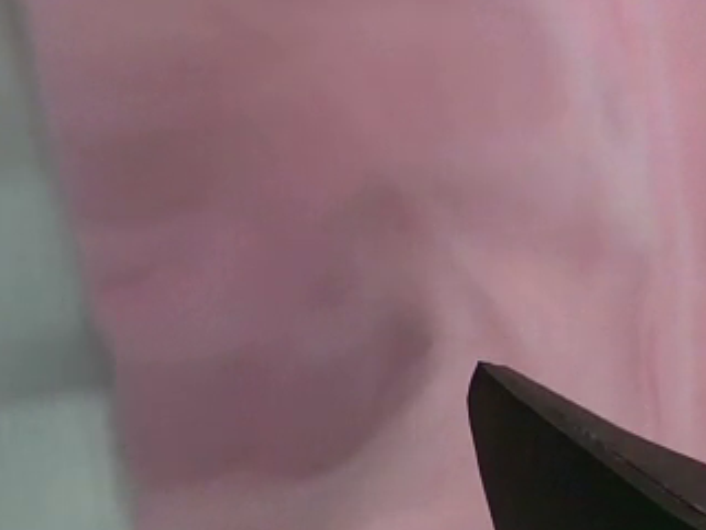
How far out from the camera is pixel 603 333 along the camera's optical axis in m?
0.19

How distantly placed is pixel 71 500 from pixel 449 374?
8.1 cm

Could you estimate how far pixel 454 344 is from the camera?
0.599 feet

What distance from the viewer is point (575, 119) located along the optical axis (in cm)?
17.9

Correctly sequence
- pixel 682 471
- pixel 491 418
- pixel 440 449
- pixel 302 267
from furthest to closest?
pixel 440 449, pixel 302 267, pixel 491 418, pixel 682 471

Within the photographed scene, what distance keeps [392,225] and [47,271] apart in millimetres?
67

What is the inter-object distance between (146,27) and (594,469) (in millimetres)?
101

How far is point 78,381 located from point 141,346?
0.55 inches

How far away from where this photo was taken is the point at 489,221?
0.18 metres

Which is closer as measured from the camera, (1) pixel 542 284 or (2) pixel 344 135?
(2) pixel 344 135

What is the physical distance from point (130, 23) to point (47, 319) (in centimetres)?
5.6

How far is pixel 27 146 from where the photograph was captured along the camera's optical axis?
14.6cm

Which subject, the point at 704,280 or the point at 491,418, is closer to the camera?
the point at 491,418

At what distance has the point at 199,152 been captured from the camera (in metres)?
0.16

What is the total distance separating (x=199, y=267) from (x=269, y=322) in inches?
0.71

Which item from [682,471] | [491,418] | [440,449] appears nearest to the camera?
[682,471]

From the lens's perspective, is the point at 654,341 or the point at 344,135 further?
the point at 654,341

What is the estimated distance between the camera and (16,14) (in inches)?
5.52

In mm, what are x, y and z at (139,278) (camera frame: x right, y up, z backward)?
(-40, -2, -158)

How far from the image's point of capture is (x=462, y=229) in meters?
0.18

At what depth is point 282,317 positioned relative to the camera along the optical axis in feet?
0.55

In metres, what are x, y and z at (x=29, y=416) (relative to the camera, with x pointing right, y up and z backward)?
(-0.061, -0.029, -0.157)

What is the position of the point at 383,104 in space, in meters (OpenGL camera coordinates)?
(0.005, 0.030, -0.166)
